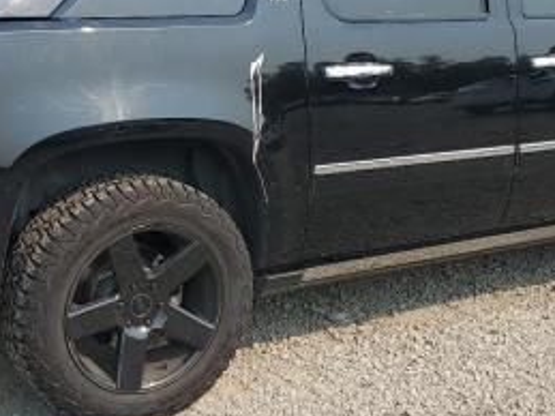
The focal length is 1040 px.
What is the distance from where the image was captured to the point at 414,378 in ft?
12.4

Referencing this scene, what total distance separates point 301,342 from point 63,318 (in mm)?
1227

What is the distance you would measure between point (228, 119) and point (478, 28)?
112 centimetres

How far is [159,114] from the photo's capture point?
10.4 ft

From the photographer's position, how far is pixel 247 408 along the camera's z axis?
356 cm

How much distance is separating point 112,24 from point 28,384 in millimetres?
1197

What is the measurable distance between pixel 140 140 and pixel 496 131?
142cm

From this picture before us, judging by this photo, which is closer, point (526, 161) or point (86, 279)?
point (86, 279)

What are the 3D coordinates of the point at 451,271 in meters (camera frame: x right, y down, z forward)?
(0.82, 0.30, 4.94)

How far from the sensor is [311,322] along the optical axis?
433cm

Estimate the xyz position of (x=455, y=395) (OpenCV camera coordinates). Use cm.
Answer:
(62, 65, 365)

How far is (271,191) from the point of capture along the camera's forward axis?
3484mm

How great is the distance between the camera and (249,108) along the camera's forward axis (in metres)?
3.37

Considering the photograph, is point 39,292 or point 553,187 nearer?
point 39,292

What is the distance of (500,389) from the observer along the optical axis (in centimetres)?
371

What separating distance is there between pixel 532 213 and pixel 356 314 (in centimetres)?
84

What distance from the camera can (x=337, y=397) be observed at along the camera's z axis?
363cm

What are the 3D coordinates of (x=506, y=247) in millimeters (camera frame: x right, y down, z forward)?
(919, 157, 4190)

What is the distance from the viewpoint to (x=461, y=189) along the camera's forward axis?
3922 millimetres

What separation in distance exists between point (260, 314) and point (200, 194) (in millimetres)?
1178

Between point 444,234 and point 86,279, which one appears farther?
point 444,234
